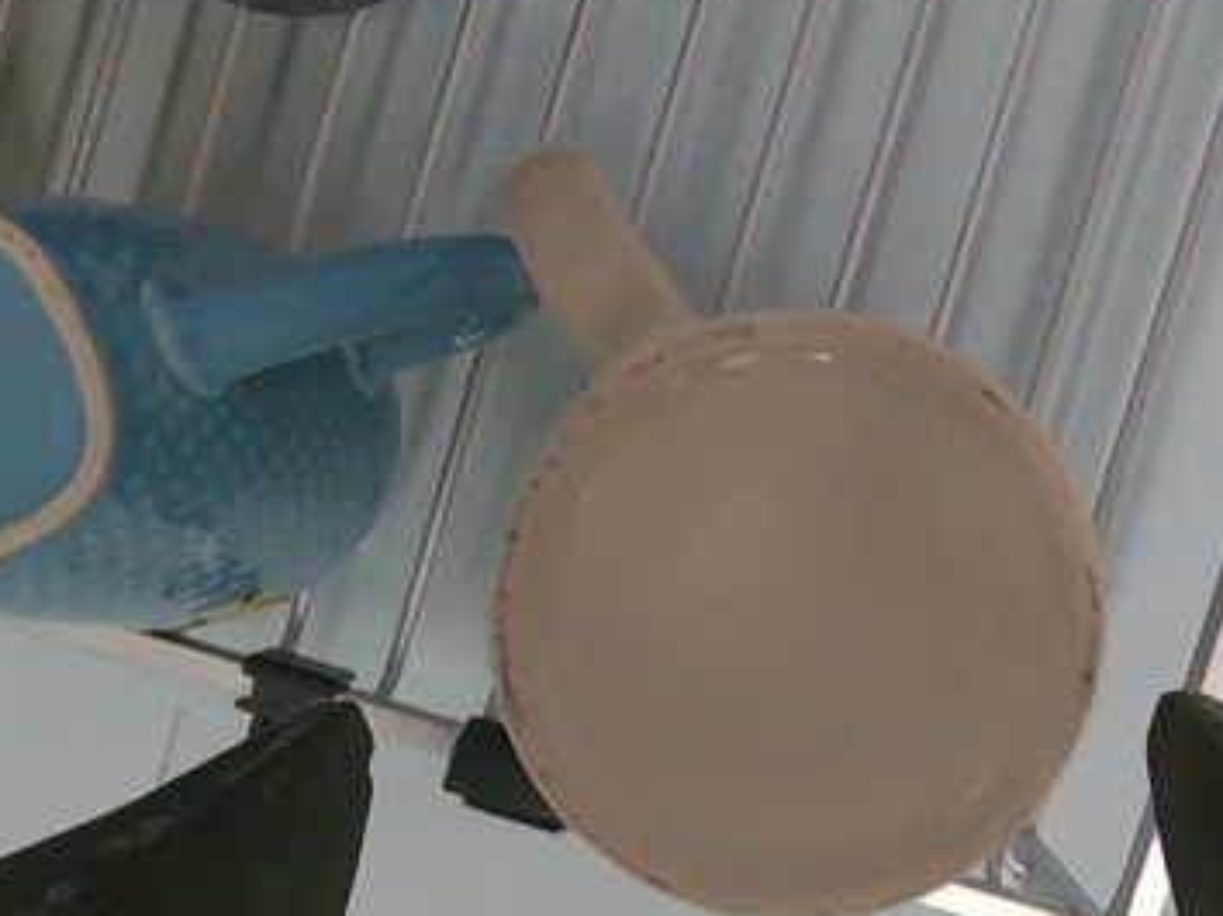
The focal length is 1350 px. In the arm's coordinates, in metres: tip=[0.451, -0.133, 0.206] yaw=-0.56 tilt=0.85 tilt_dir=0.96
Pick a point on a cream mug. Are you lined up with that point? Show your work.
Cream mug: pixel (796, 634)
Spot straight below the gripper: (749, 708)
Error right in the picture ≈ 0.006 m
Error up in the picture ≈ 0.008 m
Picture right, in the arm's axes = (cos(yaw), sin(yaw)) = (cos(-0.56), sin(-0.56)) = (0.847, -0.531)
Picture up, in the arm's axes = (-sin(yaw), cos(yaw)) = (0.531, 0.847)
Move = error right × picture right + error up × picture up = 0.006 × (0.847, -0.531) + 0.008 × (0.531, 0.847) = (0.009, 0.004) m
Target = tip + move = (0.451, -0.133) + (0.009, 0.004) = (0.460, -0.129) m
Length of the move = √(0.009² + 0.004²) = 0.010 m
Lined up (within 0.02 m)? 0.010 < 0.02, so yes
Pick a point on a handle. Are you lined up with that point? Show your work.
Handle: pixel (595, 271)
Spot straight below the gripper: (749, 708)
Error right in the picture ≈ -0.022 m
Error up in the picture ≈ 0.063 m
Picture right, in the arm's axes = (cos(yaw), sin(yaw)) = (cos(-0.56), sin(-0.56)) = (0.847, -0.531)
Picture up, in the arm's axes = (-sin(yaw), cos(yaw)) = (0.531, 0.847)
Move = error right × picture right + error up × picture up = -0.022 × (0.847, -0.531) + 0.063 × (0.531, 0.847) = (0.015, 0.065) m
Target = tip + move = (0.451, -0.133) + (0.015, 0.065) = (0.466, -0.068) m
Length of the move = √(0.015² + 0.065²) = 0.067 m
Lined up (within 0.02 m)? 0.067 ≥ 0.02, so no
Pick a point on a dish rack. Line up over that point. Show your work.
Dish rack: pixel (917, 57)
Spot straight below the gripper: (749, 708)
Error right in the picture ≈ 0.048 m
Error up in the picture ≈ 0.135 m
Picture right, in the arm's axes = (cos(yaw), sin(yaw)) = (cos(-0.56), sin(-0.56)) = (0.847, -0.531)
Picture up, in the arm's axes = (-sin(yaw), cos(yaw)) = (0.531, 0.847)
Move = error right × picture right + error up × picture up = 0.048 × (0.847, -0.531) + 0.135 × (0.531, 0.847) = (0.112, 0.089) m
Target = tip + move = (0.451, -0.133) + (0.112, 0.089) = (0.563, -0.044) m
Length of the move = √(0.112² + 0.089²) = 0.143 m
Already lined up (within 0.02 m)? 0.143 ≥ 0.02, so no
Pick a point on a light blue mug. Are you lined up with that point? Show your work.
Light blue mug: pixel (57, 409)
Spot straight below the gripper: (749, 708)
Error right in the picture ≈ -0.096 m
Error up in the picture ≈ 0.039 m
Picture right, in the arm's axes = (cos(yaw), sin(yaw)) = (cos(-0.56), sin(-0.56)) = (0.847, -0.531)
Picture up, in the arm's axes = (-sin(yaw), cos(yaw)) = (0.531, 0.847)
Move = error right × picture right + error up × picture up = -0.096 × (0.847, -0.531) + 0.039 × (0.531, 0.847) = (-0.061, 0.084) m
Target = tip + move = (0.451, -0.133) + (-0.061, 0.084) = (0.390, -0.049) m
Length of the move = √((-0.061)² + 0.084²) = 0.104 m
Lined up (within 0.02 m)? 0.104 ≥ 0.02, so no
